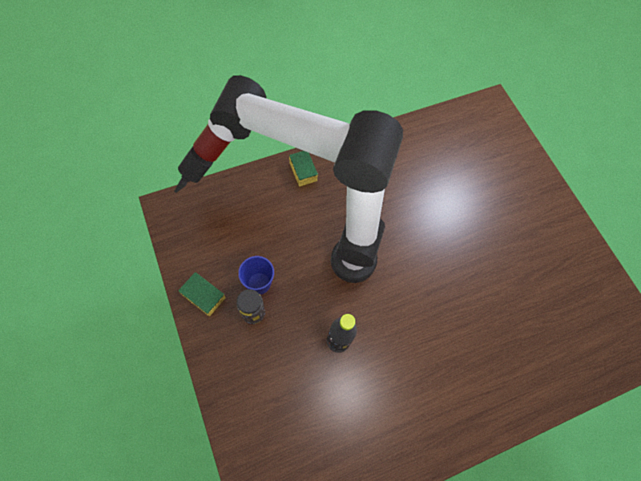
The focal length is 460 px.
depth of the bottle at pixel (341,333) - 1.00 metres
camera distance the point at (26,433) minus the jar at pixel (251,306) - 0.81 metres
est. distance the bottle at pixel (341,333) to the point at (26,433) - 1.63 metres
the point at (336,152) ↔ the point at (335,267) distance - 0.48 metres
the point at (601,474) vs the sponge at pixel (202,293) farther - the point at (601,474)
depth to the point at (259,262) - 1.17 metres
